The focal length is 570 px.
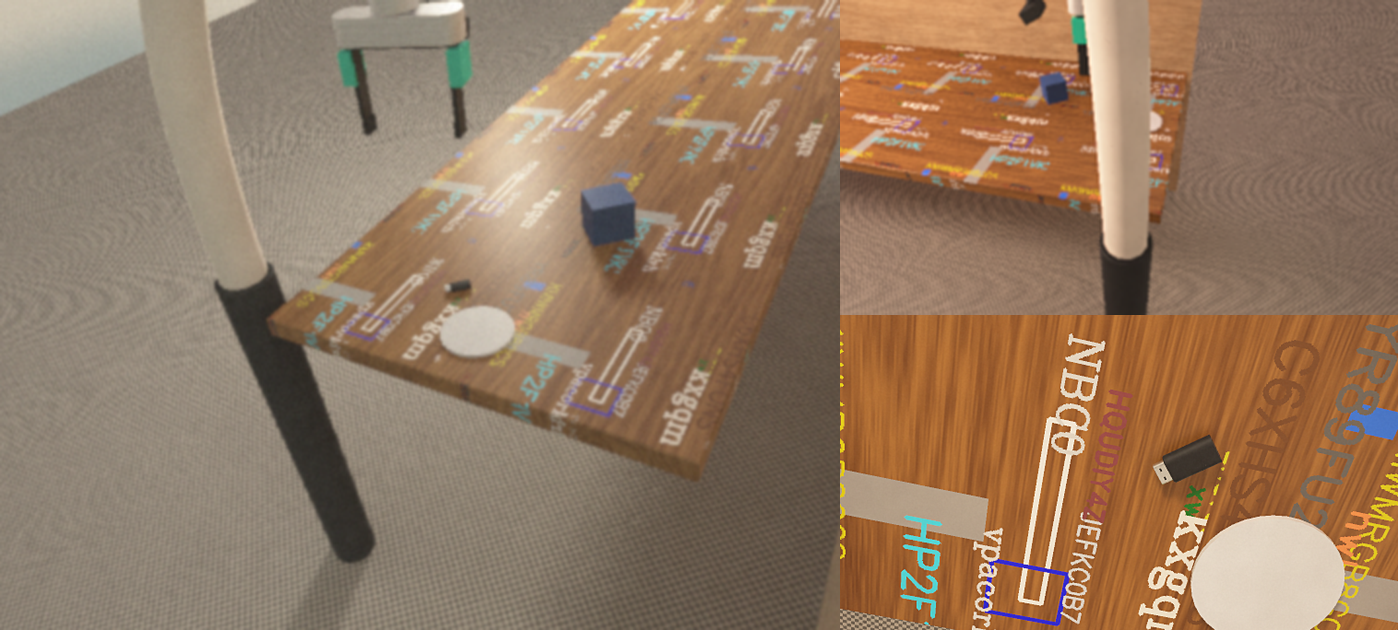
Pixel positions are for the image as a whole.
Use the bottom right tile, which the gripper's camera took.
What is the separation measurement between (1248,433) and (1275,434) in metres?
0.01

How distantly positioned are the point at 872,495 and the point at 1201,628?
0.704ft

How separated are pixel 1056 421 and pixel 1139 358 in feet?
0.18

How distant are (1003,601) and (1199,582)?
0.12 meters

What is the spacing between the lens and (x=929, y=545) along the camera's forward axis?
0.34 meters

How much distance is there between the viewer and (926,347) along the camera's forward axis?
0.947 ft

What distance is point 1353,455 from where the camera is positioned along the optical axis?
0.998ft

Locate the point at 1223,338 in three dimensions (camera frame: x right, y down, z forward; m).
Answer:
(0.051, -0.065, 0.281)

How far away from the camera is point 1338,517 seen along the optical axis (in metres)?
0.32

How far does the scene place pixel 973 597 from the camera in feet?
1.16

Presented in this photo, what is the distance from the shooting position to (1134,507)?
0.32 metres

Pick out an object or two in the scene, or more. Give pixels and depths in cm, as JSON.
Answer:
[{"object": "plug", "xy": [1188, 461], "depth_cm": 29.9}, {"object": "coaster", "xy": [1267, 579], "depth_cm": 33.6}]

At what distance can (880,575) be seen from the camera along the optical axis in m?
0.35

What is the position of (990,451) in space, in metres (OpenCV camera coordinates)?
(-0.070, -0.012, 0.312)

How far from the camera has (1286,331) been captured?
0.28 m
